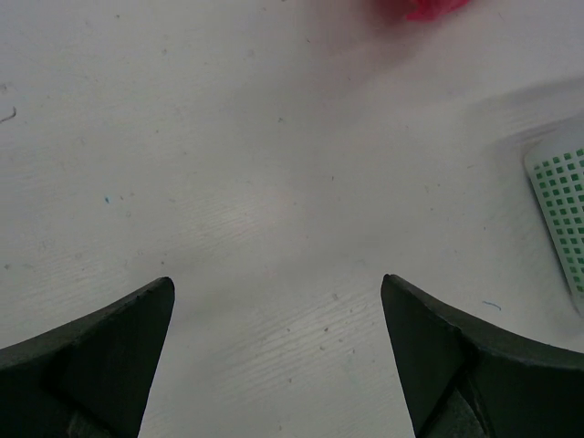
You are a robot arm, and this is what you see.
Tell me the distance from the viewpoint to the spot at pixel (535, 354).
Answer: 68 mm.
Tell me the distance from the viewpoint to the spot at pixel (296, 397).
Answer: 288 mm.
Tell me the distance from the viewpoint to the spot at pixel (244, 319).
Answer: 285 mm.
